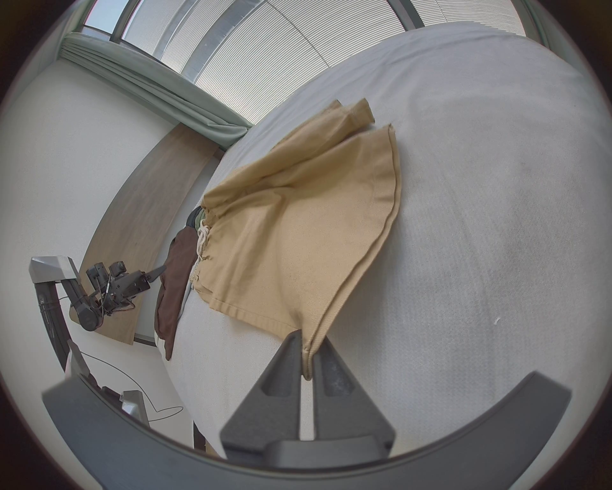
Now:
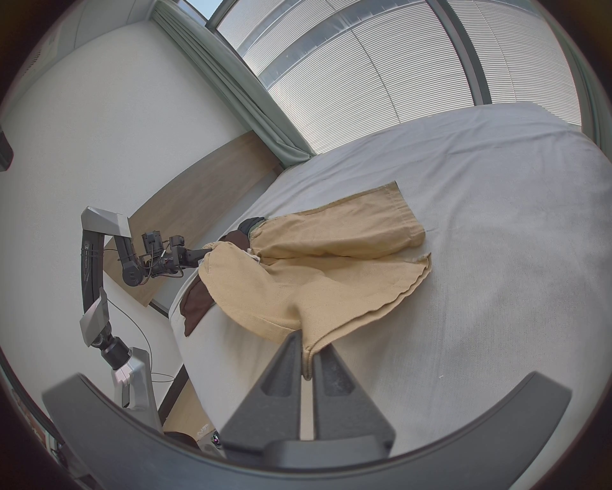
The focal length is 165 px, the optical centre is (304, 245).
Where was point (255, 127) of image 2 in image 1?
[183, 119]
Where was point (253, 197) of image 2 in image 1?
[201, 190]
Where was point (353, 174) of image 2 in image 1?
[289, 120]
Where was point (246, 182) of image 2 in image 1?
[188, 177]
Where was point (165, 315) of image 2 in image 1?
[153, 344]
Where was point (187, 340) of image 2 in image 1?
[171, 364]
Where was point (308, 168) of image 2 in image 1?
[246, 137]
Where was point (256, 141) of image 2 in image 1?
[188, 132]
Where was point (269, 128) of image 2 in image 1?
[196, 113]
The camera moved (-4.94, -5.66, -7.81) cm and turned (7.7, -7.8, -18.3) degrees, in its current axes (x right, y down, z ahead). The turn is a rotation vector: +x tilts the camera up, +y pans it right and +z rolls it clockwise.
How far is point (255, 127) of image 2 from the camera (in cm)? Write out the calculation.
In image 1: (183, 119)
Lens distortion: too large to triangulate
Depth by eye ≈ 111.0 cm
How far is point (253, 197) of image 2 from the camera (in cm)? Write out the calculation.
In image 1: (201, 190)
Lens distortion: too large to triangulate
Depth by eye ≈ 122.5 cm
